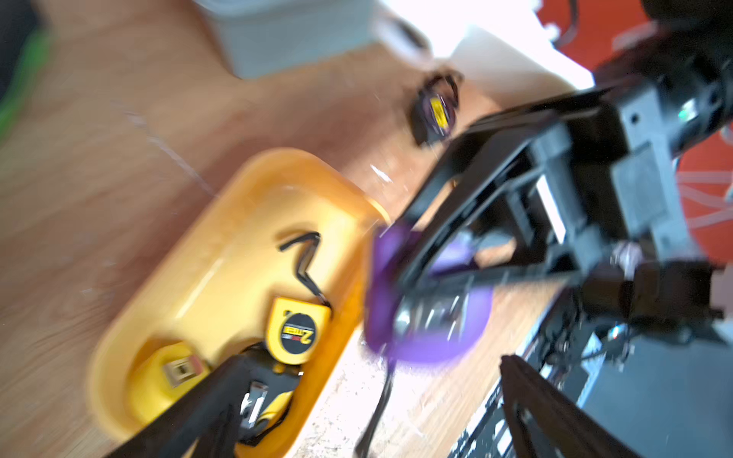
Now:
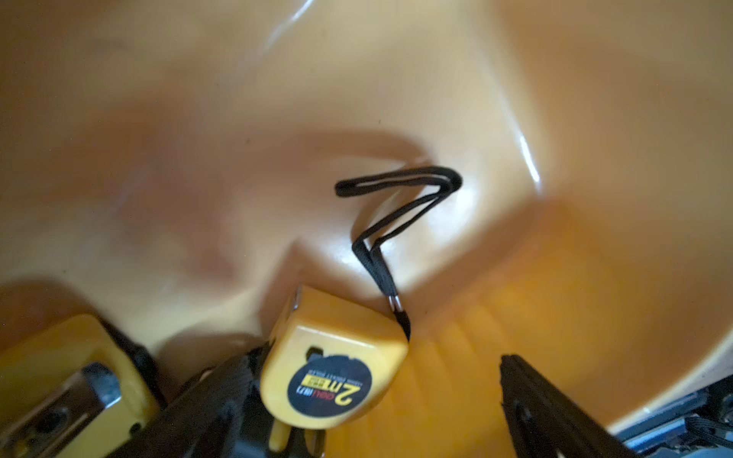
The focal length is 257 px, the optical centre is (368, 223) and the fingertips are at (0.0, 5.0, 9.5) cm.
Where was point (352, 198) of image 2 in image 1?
[287, 253]
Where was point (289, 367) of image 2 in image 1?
[278, 323]
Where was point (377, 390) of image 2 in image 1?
[319, 335]
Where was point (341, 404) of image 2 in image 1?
[305, 343]
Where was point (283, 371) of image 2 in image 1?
[275, 326]
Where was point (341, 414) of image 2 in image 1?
[304, 354]
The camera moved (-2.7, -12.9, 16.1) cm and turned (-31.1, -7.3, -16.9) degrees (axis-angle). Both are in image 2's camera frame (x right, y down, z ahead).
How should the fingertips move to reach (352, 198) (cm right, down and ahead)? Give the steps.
Match in image 1: (287, 253)
Lens distortion: small, but non-square pixels can throw off triangulation
Depth by eye ≈ 10.7 cm
Right of the camera = (x − centre x) × depth / focal length = (352 − 368) × 10.7 / 257 = -0.7 cm
Down from the camera = (y − centre y) × depth / focal length = (198 − 223) × 10.7 / 257 = -1.0 cm
From the fingertips = (right, down, depth) − fingertips = (-0.7, -1.0, 10.7) − (0.0, 5.0, 9.5) = (-0.7, -6.0, 1.2) cm
Between the fingers? no
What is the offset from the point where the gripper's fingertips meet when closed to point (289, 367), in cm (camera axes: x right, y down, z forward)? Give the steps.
Match in image 1: (278, 323)
Lens distortion: small
Corrected for the turn = (278, 323) rotated by (31.1, 7.3, 16.9) degrees = (313, 156)
Parallax in y = 156 − 367 = -211 px
Pixels from centre = 156 − 223 = -67 px
Depth = (focal length × move down − pixels from centre × move ahead) / parallax = (257 × (-12.9) − (-67) × 16.1) / (-211) = (-3315.3 − (-1078.7)) / (-211) = -2236.6 / (-211) = 10.6 cm
Right of the camera ≈ -3.3 cm
Down from the camera ≈ 5.6 cm
From the fingertips = (right, down, depth) − fingertips = (-3.3, 5.6, 10.6) − (0.0, 5.0, 9.5) = (-3.3, 0.6, 1.1) cm
Between the fingers? maybe
